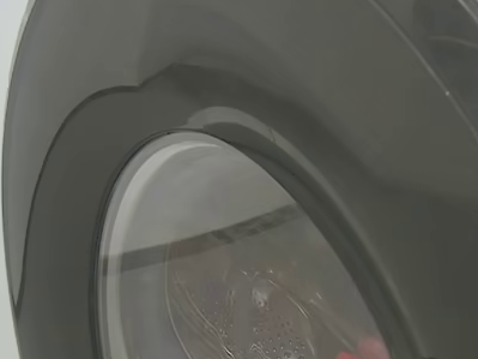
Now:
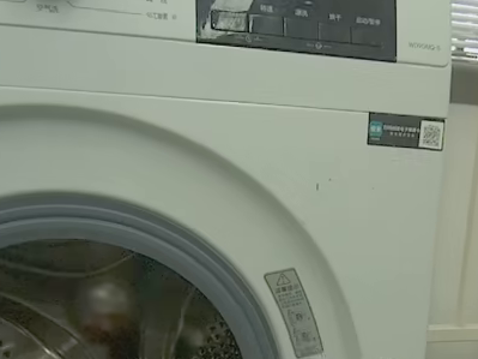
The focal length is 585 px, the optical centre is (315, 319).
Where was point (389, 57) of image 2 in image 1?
out of view
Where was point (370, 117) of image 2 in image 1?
out of view
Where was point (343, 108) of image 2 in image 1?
out of view
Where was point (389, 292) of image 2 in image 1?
out of view
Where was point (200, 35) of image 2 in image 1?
out of view
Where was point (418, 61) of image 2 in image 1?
out of view
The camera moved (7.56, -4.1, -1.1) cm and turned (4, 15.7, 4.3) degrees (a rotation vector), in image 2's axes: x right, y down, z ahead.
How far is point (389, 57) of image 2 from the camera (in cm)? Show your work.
Match in image 1: out of view, so can't triangulate
Estimated depth ≈ 45.0 cm
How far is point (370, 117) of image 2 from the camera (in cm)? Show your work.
Match in image 1: out of view, so can't triangulate
Estimated depth ≈ 45.7 cm
